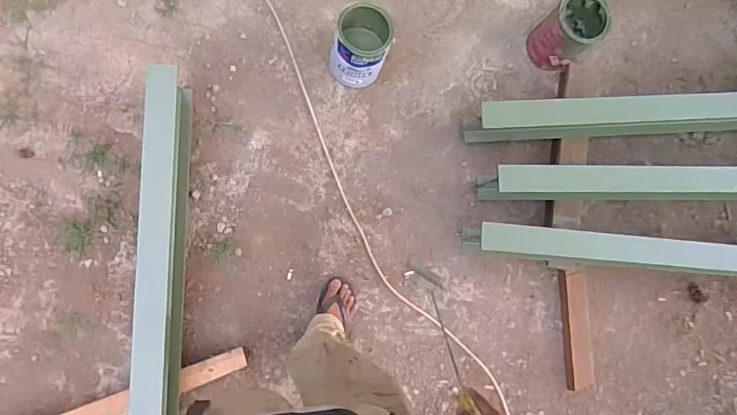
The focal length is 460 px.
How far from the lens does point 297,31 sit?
58.82 inches

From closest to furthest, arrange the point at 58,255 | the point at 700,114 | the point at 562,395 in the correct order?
the point at 58,255 → the point at 562,395 → the point at 700,114

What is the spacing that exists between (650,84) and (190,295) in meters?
1.659

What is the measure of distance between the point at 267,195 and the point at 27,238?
68.4 cm

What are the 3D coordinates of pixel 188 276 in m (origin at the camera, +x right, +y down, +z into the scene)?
(-0.525, 0.202, 1.315)

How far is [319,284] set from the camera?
1.355 m

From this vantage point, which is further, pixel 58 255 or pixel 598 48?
pixel 598 48

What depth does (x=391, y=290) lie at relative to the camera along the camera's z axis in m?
1.398

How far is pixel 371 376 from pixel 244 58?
108.5 cm

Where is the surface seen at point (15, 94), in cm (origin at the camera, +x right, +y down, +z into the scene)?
(-105.0, -33.4, 134.8)

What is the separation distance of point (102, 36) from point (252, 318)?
0.970 meters

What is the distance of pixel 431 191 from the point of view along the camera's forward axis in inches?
57.72

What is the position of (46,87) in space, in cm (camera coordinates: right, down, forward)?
(-96.2, -35.7, 136.0)

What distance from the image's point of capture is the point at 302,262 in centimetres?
136.5

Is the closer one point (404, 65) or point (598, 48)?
point (404, 65)

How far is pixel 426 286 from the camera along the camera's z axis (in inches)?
55.36

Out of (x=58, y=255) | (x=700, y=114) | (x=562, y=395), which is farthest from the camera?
(x=700, y=114)

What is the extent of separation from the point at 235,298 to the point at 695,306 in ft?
4.835

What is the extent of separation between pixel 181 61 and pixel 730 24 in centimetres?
189.2

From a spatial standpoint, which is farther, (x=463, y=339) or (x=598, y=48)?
(x=598, y=48)

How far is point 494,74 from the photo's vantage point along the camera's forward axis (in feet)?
5.122

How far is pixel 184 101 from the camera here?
1.328 metres

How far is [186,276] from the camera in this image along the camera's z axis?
51.57 inches
